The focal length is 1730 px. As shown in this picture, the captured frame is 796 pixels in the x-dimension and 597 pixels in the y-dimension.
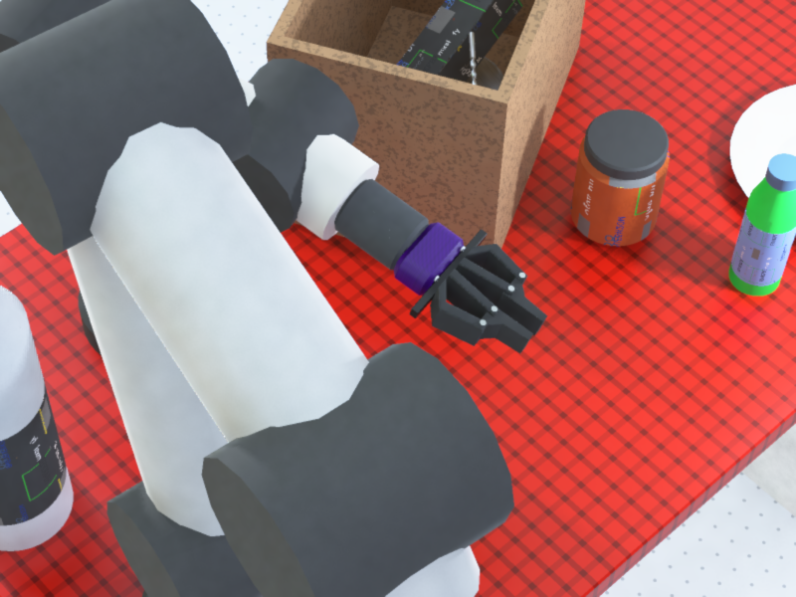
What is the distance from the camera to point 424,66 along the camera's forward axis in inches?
60.84

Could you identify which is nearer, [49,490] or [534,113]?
[49,490]

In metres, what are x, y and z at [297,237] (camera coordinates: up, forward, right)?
(0.054, 1.536, -0.090)

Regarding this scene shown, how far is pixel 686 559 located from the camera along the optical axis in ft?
7.78

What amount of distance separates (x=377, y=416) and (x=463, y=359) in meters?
0.62

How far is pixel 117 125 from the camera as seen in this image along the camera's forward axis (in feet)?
2.91

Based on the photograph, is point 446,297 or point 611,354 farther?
point 611,354

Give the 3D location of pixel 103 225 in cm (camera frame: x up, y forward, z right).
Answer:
(3.8, 89.7, -15.3)

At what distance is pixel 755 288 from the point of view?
1.50 metres

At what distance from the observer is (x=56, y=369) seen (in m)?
1.45

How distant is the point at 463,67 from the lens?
5.096 feet

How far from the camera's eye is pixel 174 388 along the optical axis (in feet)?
3.36

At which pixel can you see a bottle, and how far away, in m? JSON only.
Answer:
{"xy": [766, 230], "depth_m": 1.435}

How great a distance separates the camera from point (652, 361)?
57.55 inches

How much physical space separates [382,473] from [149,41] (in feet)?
0.85

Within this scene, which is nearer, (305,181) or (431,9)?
(305,181)

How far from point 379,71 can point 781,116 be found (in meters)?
0.46

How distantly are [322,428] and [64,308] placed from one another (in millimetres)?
691
